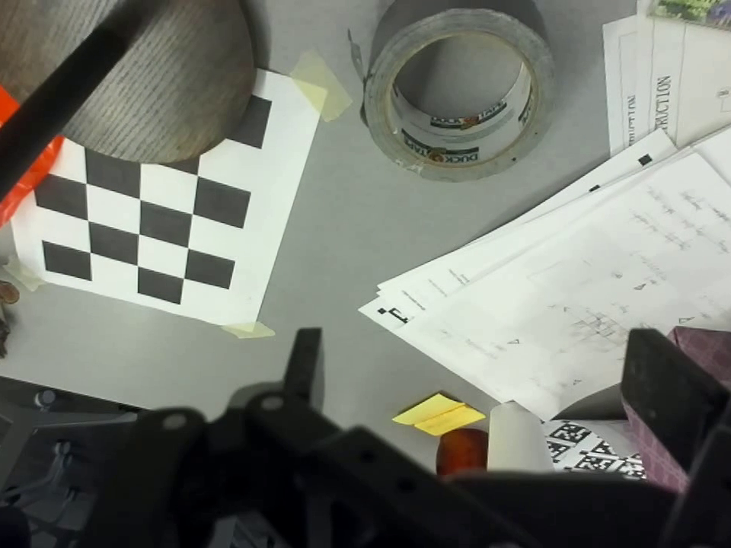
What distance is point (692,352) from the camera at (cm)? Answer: 45.9 cm
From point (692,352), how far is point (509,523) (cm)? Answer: 45.8 cm
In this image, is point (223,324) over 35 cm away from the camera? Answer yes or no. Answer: yes
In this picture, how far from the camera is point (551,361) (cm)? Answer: 53.1 cm
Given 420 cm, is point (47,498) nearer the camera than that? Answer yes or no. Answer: yes
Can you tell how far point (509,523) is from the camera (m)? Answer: 0.076 m
